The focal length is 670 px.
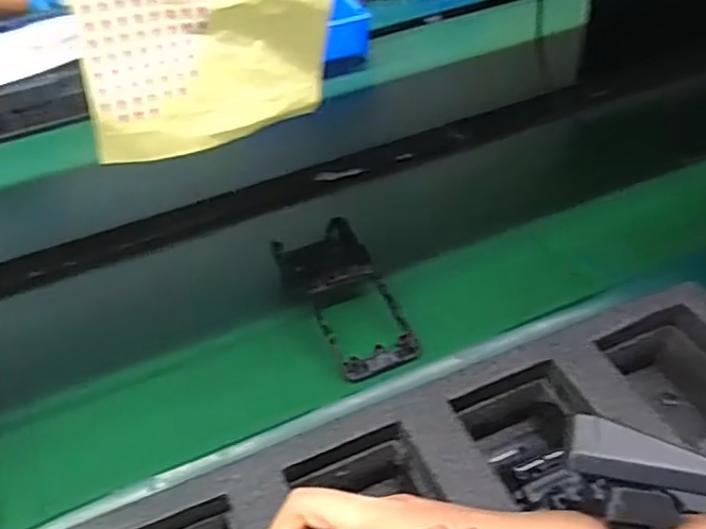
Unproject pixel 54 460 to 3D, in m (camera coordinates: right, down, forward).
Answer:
(-0.235, 0.154, 0.515)

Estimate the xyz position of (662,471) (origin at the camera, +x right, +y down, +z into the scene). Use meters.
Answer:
(0.141, 0.095, 0.303)

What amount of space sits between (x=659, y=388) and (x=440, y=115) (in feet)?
1.74

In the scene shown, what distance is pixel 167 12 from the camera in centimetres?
30.5

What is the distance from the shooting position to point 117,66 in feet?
0.99

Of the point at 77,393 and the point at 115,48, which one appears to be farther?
the point at 77,393

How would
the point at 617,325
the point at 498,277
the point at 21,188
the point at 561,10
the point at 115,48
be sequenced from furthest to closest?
the point at 21,188 > the point at 561,10 > the point at 498,277 > the point at 617,325 > the point at 115,48

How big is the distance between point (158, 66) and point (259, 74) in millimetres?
56

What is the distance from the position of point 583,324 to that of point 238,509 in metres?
0.27

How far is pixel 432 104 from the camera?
0.95m

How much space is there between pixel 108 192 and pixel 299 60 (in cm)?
77.7

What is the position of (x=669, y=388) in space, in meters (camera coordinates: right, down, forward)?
(0.245, 0.097, 0.518)

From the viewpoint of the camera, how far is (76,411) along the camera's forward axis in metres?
0.56

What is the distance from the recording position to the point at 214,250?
67.3cm

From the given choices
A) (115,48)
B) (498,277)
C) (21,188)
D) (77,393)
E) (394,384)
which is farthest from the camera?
(21,188)

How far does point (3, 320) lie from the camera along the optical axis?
2.165 ft

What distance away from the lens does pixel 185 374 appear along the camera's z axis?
0.61m

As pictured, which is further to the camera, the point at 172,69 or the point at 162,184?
the point at 162,184

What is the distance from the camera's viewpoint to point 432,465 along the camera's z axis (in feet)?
1.31

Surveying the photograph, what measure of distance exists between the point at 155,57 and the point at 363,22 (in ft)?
2.43

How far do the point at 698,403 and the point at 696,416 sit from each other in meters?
0.01

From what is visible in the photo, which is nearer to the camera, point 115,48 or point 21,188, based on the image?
point 115,48

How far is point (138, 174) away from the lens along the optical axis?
3.400ft
